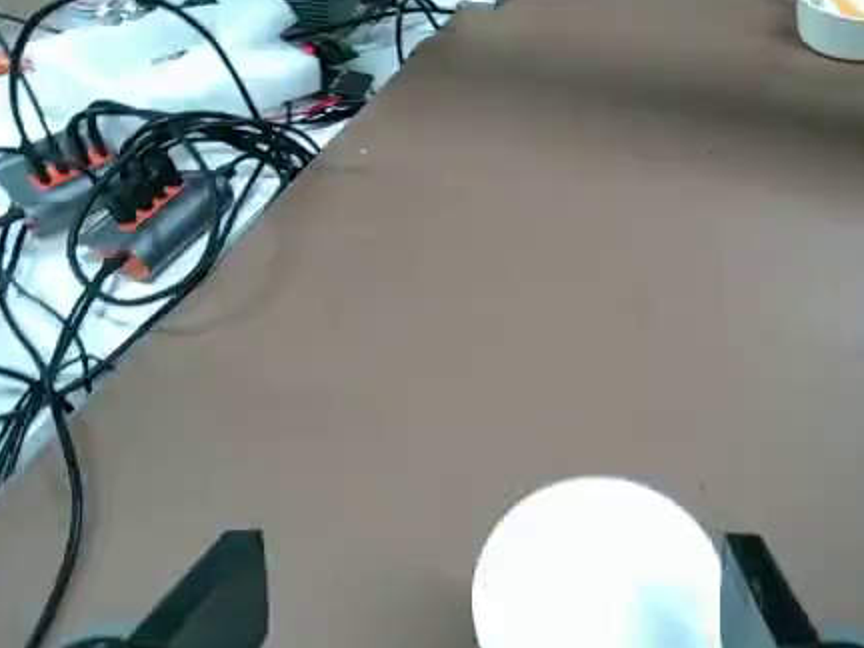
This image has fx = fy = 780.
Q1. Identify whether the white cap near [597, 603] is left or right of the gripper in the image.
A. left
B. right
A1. B

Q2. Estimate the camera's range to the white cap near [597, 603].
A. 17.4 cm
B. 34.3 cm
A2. A

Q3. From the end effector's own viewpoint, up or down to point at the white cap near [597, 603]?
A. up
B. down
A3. B

